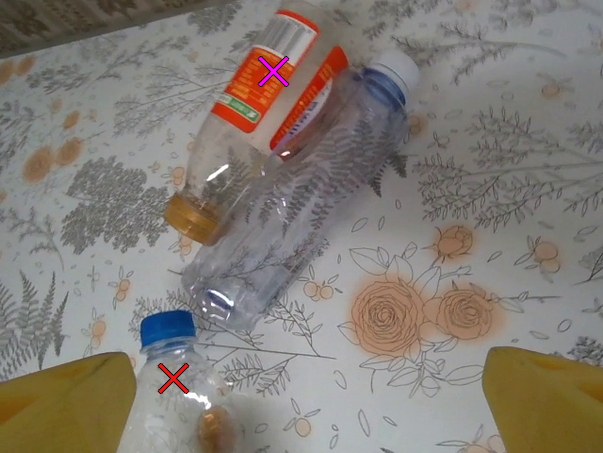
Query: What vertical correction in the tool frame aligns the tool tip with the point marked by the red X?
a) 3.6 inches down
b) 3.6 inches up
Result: a)
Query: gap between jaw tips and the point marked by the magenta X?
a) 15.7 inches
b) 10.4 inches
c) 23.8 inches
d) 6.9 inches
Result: d)
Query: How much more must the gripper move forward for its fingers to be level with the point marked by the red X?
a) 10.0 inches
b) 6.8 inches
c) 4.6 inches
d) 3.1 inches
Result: d)
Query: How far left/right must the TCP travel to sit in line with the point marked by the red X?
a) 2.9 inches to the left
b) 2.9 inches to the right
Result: a)
